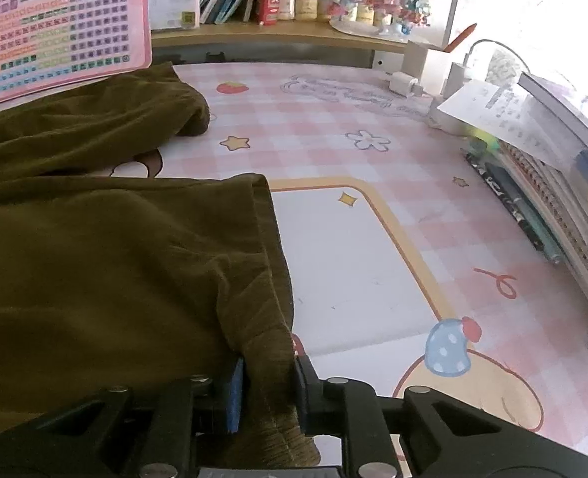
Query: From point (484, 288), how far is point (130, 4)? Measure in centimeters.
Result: 52.9 cm
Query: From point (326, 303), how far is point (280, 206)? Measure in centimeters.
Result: 8.4 cm
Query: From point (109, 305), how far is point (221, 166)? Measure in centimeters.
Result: 15.5 cm
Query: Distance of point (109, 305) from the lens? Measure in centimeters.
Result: 15.6 cm
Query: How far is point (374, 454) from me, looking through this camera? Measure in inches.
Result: 2.3 in
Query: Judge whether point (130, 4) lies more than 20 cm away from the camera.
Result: Yes
